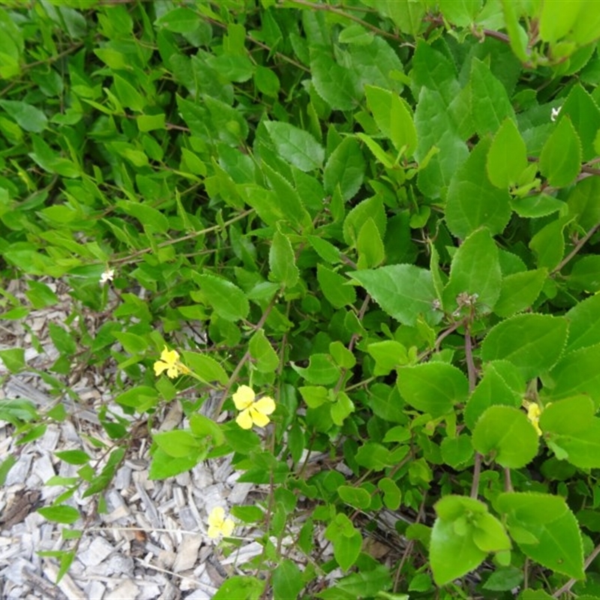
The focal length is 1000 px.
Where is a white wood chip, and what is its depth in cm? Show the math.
Location: (187, 553)
Opposite edges: (177, 572), (198, 533)
Span in the image = √((198 − 177)² + (572 − 533)²) = 44 px
True span ≈ 3.0 cm
Distance from the camera = focal length × true span ÷ span in the image = 1000 × 3.0 ÷ 44 = 68.2 cm
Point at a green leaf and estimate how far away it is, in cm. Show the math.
Location: (439, 139)
Opposite edges: (431, 90), (442, 196)
Span in the image = √((442 − 431)² + (196 − 90)²) = 107 px
True span ≈ 6.1 cm
Distance from the camera = focal length × true span ÷ span in the image = 1000 × 6.1 ÷ 107 = 57.0 cm
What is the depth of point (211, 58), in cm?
66.4
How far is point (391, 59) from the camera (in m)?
0.616
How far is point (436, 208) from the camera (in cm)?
58.6
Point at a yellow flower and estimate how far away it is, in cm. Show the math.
Location: (252, 408)
Opposite edges: (236, 391), (266, 424)
Span in the image = √((266 − 236)² + (424 − 391)²) = 45 px
True span ≈ 2.3 cm
Distance from the camera = focal length × true span ÷ span in the image = 1000 × 2.3 ÷ 45 = 51.1 cm
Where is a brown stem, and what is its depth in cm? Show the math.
Location: (243, 358)
Opposite edges: (214, 417), (276, 294)
Span in the image = √((276 − 214)² + (417 − 294)²) = 138 px
True span ≈ 7.8 cm
Distance from the camera = focal length × true span ÷ span in the image = 1000 × 7.8 ÷ 138 = 56.5 cm
